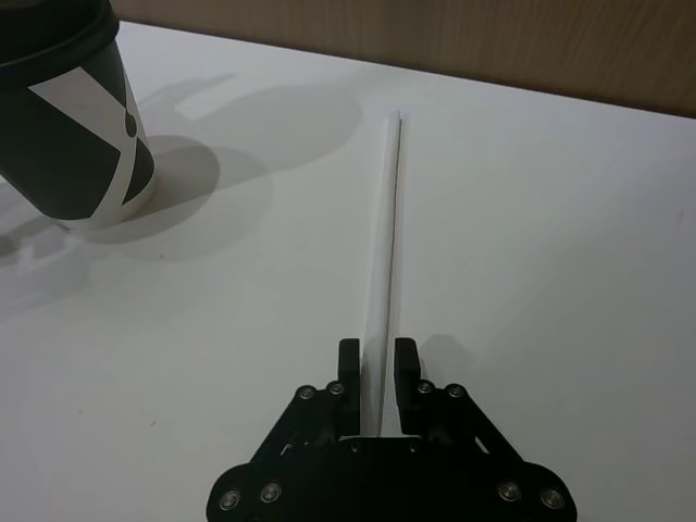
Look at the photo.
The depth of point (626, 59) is 0.271 metres.
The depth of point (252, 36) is 0.362 metres.
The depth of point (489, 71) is 0.311 metres.
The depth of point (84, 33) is 0.167 metres.
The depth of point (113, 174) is 0.213 metres.
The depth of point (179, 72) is 0.336 metres.
